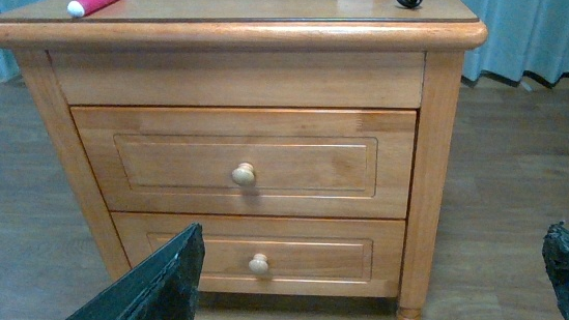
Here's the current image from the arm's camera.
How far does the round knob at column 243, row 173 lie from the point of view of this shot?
Looks like 17.7 in.
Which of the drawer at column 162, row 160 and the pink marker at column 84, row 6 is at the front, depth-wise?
It's the pink marker.
